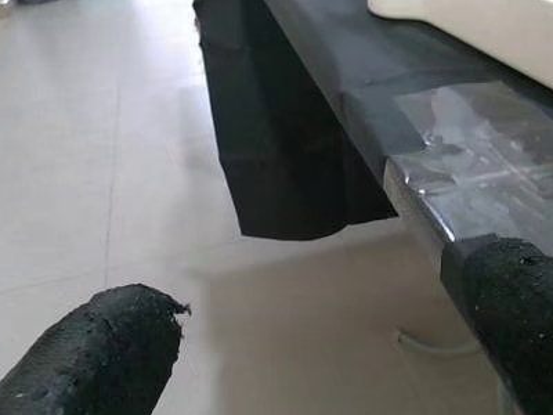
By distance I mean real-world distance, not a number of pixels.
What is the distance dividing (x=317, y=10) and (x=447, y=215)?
9.55 inches

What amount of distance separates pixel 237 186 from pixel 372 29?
2.150 ft

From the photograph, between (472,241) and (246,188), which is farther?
(246,188)

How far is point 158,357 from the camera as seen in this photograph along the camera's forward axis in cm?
9.4

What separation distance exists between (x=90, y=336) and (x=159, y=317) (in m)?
0.020

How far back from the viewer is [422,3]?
1.120ft

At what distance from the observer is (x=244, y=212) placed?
1029 mm

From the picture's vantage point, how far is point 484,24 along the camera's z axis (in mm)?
291

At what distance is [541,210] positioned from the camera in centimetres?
18.6

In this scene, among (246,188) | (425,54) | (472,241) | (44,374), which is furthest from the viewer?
(246,188)

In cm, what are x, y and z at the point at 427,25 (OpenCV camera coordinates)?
(9.0, -10.7, 34.0)

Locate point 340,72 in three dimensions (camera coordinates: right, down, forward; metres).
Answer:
(0.035, -0.071, 0.305)

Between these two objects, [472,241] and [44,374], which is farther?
[472,241]

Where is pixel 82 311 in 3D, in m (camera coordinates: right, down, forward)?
(-0.028, 0.015, 0.085)

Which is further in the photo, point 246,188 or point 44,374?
point 246,188

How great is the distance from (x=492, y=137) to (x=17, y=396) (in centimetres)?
20.7

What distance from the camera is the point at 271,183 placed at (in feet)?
3.130

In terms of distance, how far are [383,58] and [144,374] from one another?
0.850 feet

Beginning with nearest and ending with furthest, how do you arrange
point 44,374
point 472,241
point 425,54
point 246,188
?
point 44,374 → point 472,241 → point 425,54 → point 246,188

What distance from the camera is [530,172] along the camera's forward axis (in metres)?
0.206

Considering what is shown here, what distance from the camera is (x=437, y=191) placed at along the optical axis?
0.205 metres

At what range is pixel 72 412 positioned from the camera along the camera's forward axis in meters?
0.066
